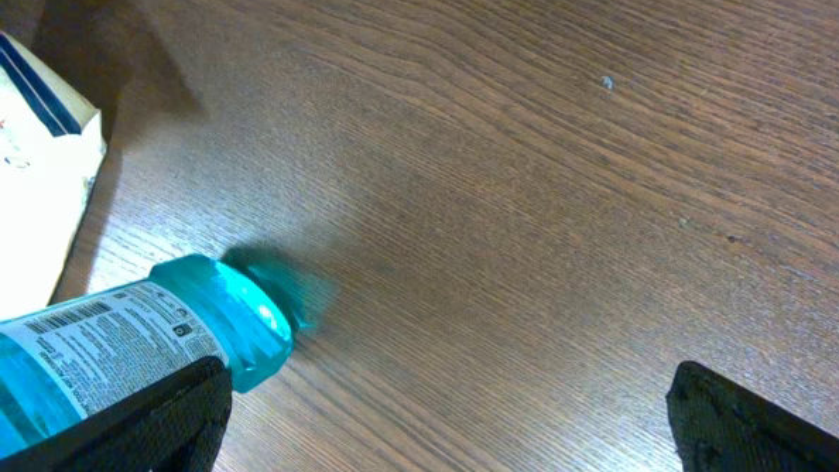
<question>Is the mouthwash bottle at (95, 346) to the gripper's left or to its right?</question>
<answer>left</answer>
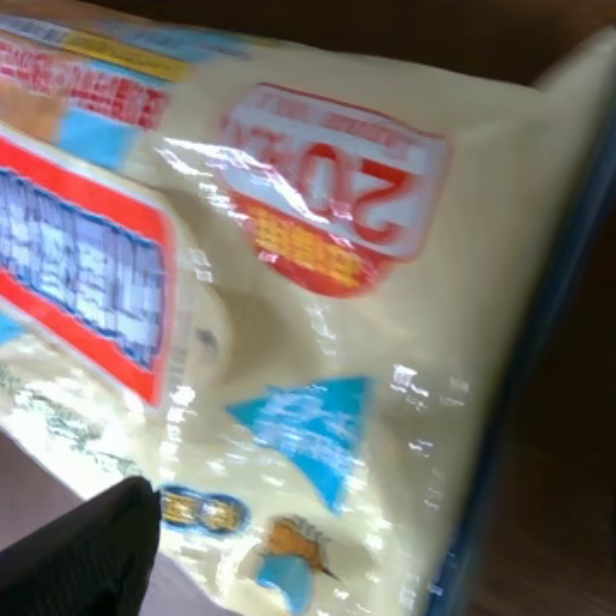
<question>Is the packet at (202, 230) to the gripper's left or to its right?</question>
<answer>left</answer>
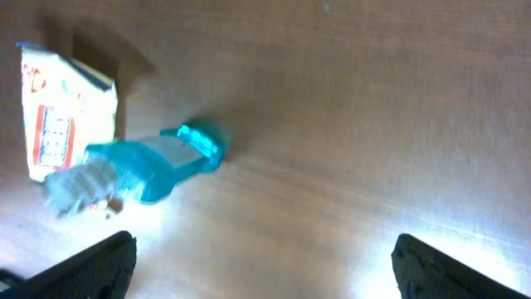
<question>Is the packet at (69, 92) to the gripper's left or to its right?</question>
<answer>left</answer>
